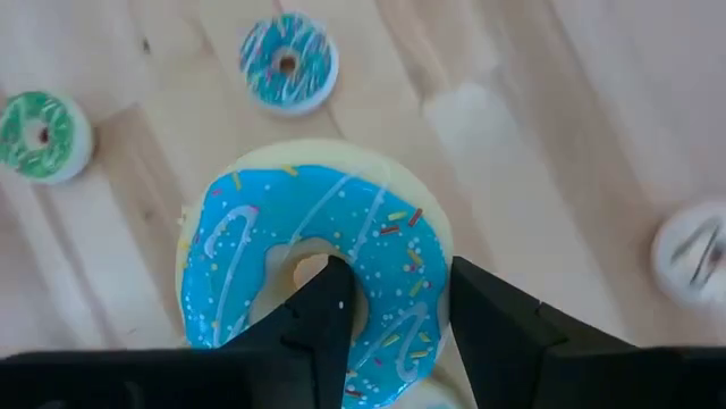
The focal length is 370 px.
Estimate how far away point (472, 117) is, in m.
0.187
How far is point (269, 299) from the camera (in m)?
0.100
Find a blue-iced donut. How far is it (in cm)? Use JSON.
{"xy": [288, 55], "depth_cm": 17.7}
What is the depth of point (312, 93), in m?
0.178
